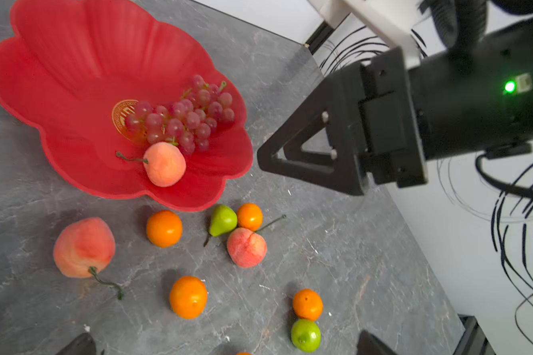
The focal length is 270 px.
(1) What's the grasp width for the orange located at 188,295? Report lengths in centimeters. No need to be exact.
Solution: The orange located at 188,295: about 3 cm.
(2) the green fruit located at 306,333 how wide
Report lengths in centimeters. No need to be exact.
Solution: Something like 3 cm.
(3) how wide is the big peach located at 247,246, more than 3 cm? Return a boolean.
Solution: True
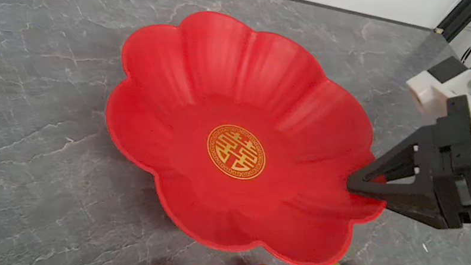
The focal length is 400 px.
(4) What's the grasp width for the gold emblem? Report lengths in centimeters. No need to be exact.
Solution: The gold emblem: about 6 cm.
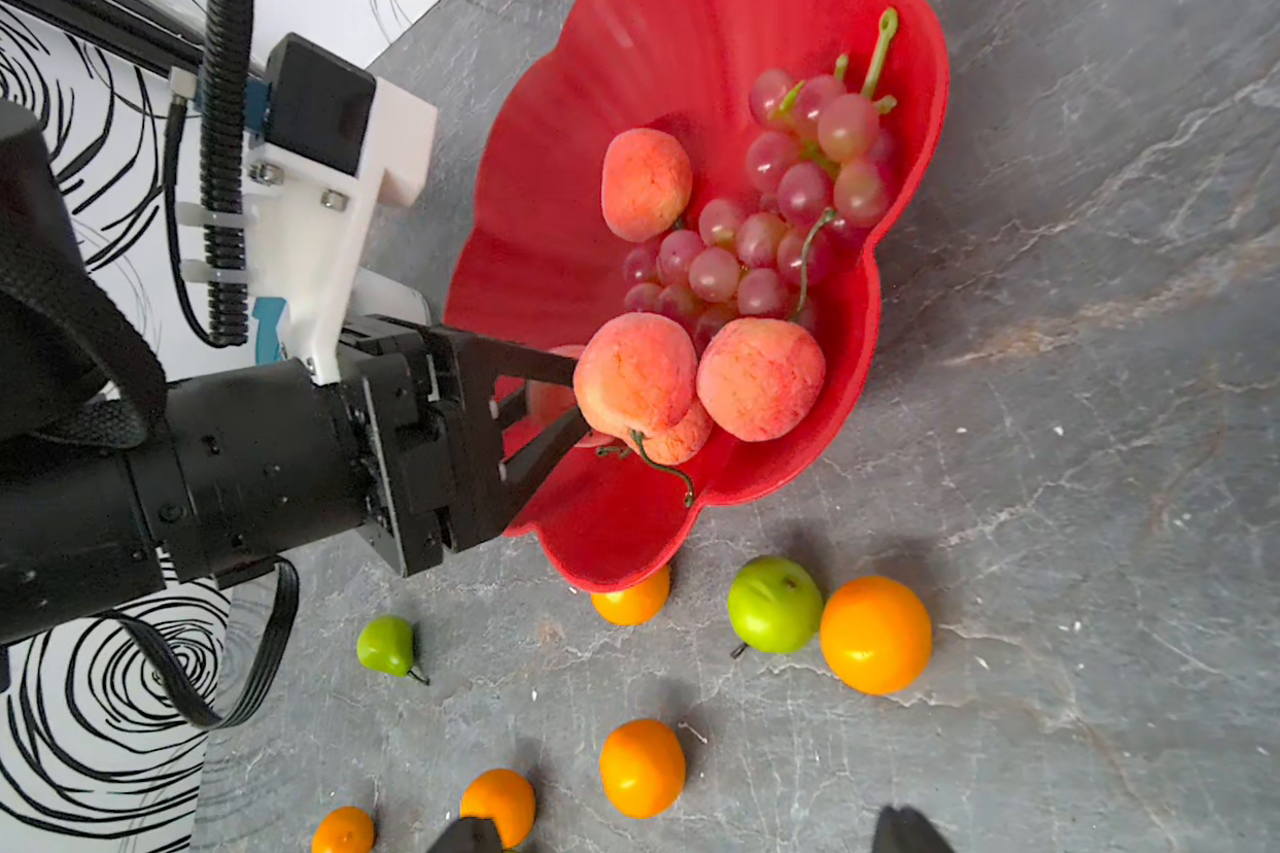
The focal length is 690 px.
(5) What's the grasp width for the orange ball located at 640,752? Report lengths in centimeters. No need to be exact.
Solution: The orange ball located at 640,752: about 3 cm.
